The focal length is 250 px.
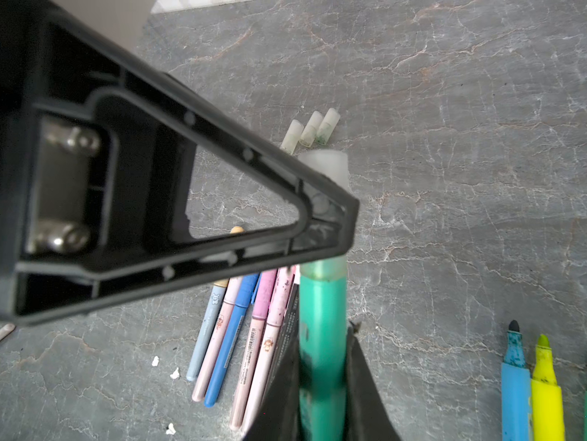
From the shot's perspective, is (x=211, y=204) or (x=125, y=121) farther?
(x=211, y=204)

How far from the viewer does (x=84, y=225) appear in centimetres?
6.8

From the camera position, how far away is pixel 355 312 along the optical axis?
0.679 feet

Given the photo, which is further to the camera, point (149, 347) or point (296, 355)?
point (149, 347)

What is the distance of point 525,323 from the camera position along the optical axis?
156 mm

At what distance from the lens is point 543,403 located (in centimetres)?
13.4

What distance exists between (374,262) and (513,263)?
102mm

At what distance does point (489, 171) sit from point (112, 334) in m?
0.419

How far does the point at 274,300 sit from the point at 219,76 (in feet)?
1.089

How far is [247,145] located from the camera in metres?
0.064

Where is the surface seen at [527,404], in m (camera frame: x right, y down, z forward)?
(0.140, 0.103, 0.136)

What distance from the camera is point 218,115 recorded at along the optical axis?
0.062 m

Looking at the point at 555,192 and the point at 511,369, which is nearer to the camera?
the point at 511,369

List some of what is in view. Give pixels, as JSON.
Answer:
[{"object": "teal marker", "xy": [323, 298]}]

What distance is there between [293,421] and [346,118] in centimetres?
26.3

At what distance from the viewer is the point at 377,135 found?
0.812 feet

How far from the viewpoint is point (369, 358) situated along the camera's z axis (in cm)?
19.2

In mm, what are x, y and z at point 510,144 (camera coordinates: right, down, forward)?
(186, -61, 192)
